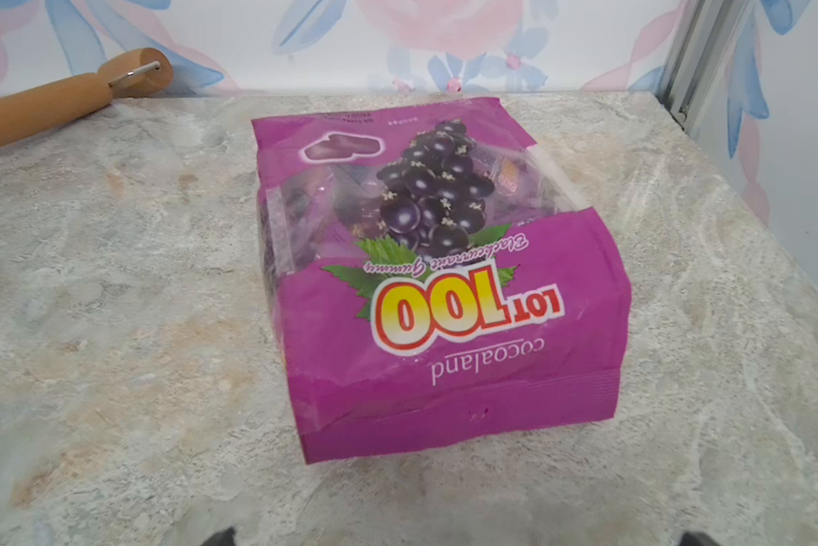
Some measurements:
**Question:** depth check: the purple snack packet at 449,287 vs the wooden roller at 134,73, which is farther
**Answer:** That's the wooden roller.

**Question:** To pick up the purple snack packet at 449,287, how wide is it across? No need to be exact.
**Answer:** 14 centimeters or so.

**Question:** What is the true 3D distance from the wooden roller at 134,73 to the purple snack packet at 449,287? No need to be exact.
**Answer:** That's roughly 33 centimeters.

